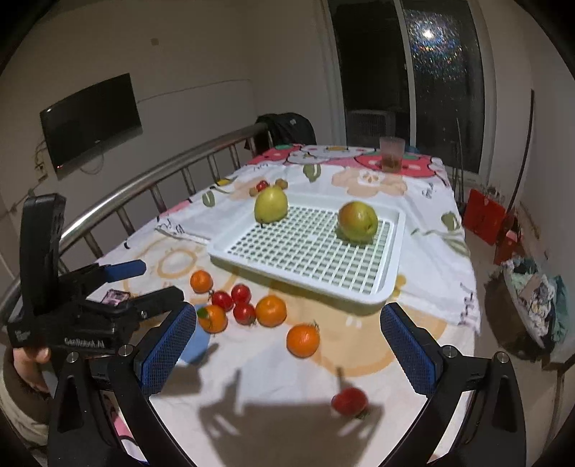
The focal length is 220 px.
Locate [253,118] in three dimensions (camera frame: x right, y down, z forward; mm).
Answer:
(-376, -1396, 2256)

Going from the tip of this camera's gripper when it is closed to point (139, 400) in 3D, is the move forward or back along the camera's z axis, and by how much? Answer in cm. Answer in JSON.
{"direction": "back", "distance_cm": 8.7}

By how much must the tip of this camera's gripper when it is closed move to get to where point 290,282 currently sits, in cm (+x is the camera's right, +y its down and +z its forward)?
(0.5, 2.0, 15.8)

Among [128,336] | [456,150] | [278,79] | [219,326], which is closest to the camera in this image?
[128,336]

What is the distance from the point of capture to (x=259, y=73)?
1939mm

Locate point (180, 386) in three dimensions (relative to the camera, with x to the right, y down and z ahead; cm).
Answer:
(-13.0, 18.3, 20.7)

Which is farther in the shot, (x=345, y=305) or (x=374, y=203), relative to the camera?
(x=374, y=203)

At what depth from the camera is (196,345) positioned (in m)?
0.26

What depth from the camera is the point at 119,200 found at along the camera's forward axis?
0.52 meters

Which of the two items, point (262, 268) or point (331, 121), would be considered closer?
point (262, 268)

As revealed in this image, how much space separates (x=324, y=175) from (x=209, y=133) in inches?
66.39

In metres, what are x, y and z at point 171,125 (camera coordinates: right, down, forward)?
(-0.964, -0.966, 1.503)

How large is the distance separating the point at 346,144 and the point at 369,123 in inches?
14.54

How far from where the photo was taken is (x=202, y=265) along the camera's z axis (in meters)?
0.39

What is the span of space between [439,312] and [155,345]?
1.048 feet

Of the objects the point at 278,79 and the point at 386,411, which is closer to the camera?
the point at 386,411

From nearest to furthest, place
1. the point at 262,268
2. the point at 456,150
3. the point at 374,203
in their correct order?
the point at 262,268 → the point at 374,203 → the point at 456,150

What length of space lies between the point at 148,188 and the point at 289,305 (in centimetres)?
61.1

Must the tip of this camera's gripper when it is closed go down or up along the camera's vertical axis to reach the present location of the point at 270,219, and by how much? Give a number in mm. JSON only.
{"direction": "up", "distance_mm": 77}

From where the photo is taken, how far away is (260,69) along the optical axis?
6.226ft

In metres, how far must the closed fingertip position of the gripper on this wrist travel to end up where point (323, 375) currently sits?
0.15

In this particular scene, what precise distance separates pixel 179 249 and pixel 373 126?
2.17 m

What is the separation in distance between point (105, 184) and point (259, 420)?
173.8 centimetres

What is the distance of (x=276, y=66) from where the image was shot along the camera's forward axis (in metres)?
1.80

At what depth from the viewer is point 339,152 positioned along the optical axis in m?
0.86

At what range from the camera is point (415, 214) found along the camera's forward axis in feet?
1.39

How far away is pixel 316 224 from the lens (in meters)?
0.43
